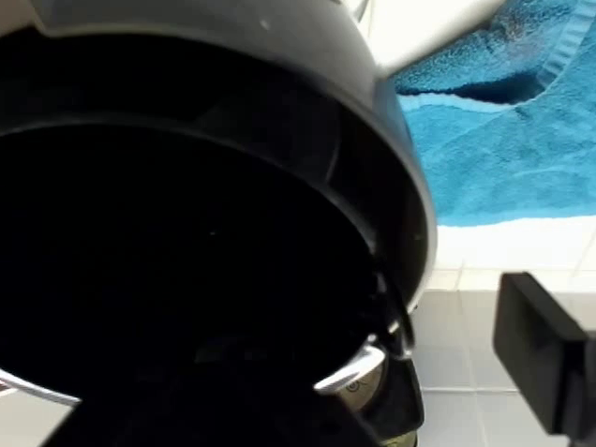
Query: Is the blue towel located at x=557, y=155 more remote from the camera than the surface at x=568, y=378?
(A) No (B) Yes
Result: B
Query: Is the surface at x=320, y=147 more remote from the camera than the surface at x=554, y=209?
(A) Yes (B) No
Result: B
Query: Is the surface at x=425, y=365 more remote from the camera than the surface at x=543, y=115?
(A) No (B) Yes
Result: B
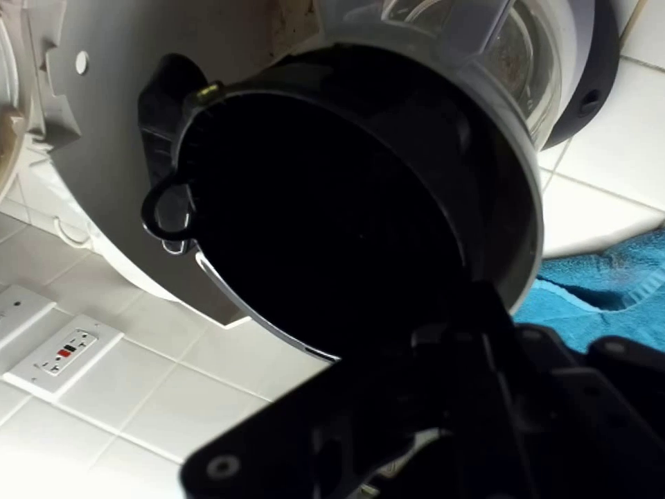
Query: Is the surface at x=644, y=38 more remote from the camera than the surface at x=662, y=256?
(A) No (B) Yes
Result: A
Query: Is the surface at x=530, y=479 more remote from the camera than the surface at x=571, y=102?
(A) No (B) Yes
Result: A
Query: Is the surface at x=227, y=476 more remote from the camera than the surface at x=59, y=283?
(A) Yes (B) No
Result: B
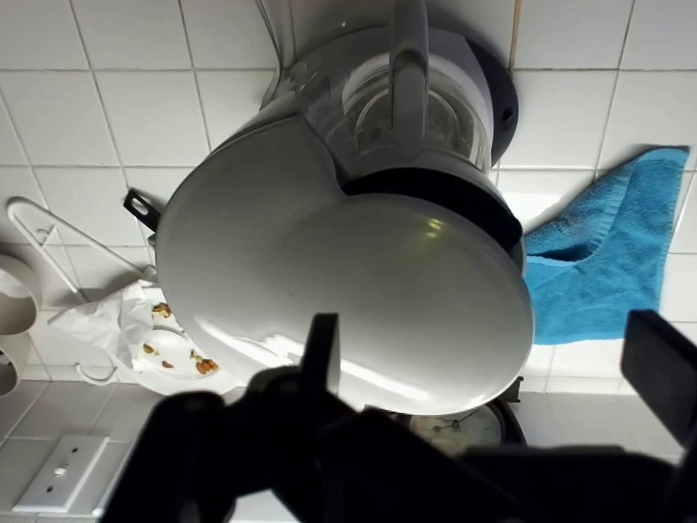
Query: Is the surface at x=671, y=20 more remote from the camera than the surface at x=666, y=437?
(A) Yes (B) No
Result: B
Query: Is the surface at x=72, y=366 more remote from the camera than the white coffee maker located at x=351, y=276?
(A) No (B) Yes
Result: B
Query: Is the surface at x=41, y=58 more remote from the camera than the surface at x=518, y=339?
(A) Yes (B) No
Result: A
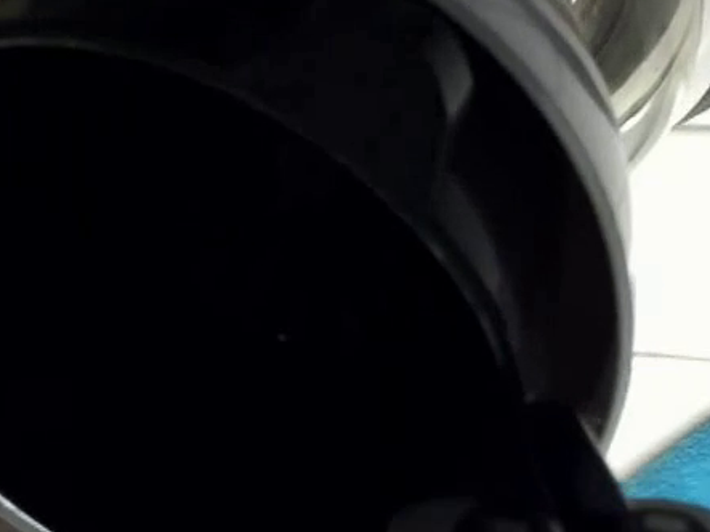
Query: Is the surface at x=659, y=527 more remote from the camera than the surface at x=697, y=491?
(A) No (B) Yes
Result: A
